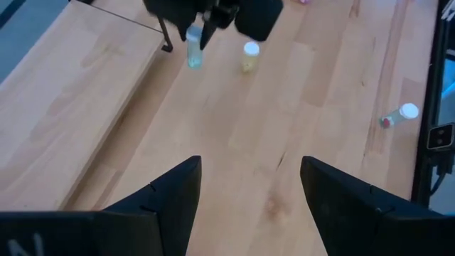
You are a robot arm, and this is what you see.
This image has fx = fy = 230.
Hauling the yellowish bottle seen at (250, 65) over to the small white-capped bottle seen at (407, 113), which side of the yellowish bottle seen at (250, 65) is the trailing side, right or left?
left
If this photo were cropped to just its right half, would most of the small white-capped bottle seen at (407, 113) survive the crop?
yes
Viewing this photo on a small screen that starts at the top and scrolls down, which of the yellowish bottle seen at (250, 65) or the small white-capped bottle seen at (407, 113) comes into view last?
the small white-capped bottle
